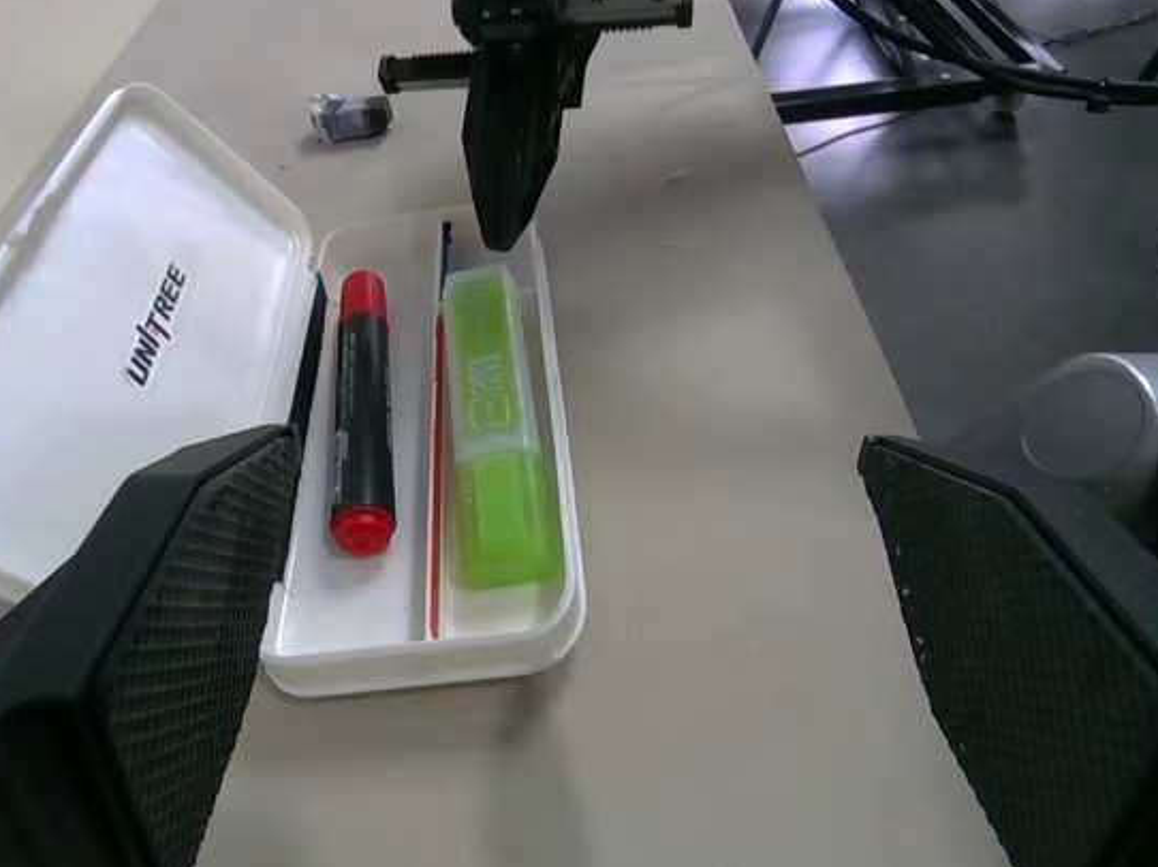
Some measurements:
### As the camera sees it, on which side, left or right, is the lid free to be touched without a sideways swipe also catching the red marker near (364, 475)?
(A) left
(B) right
A

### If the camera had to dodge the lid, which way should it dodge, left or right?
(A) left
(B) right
B

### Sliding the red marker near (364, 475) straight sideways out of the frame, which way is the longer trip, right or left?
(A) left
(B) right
B

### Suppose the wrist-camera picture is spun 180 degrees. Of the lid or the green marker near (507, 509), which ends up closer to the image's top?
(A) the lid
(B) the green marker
B

